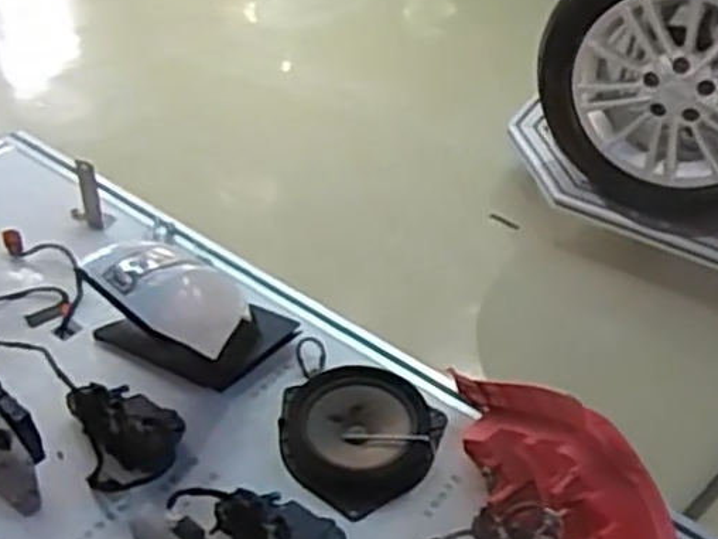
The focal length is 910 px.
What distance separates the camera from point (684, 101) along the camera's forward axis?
177.5cm

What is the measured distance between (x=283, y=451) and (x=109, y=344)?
0.265 meters

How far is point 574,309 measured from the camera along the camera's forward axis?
6.284 ft

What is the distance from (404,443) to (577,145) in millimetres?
1110

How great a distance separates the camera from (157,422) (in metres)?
0.979

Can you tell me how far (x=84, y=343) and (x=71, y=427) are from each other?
0.423 ft

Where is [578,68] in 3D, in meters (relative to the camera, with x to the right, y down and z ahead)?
(0.441, -0.403, 1.816)

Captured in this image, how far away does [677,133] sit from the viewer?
181.7 centimetres

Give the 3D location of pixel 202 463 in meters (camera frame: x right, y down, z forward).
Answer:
(-0.171, 0.213, 1.007)

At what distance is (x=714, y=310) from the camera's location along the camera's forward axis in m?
1.871

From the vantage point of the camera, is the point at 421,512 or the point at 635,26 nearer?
the point at 421,512

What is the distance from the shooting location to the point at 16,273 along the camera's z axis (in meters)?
1.190

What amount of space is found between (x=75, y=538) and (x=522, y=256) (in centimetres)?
129.8

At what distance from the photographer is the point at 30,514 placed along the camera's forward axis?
3.107 ft

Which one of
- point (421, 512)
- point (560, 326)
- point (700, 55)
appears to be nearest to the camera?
point (421, 512)

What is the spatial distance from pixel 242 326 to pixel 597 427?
430 millimetres

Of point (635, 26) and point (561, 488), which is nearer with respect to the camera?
point (561, 488)

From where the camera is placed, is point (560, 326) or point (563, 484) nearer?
point (563, 484)

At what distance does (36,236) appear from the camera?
1.262 m

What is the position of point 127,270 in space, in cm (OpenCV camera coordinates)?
(-21.5, 0.1, 85.4)

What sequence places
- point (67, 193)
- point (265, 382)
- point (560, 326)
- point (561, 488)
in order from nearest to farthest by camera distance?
point (561, 488) → point (265, 382) → point (67, 193) → point (560, 326)

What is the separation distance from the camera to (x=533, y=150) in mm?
2133

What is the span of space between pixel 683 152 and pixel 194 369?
3.871 feet
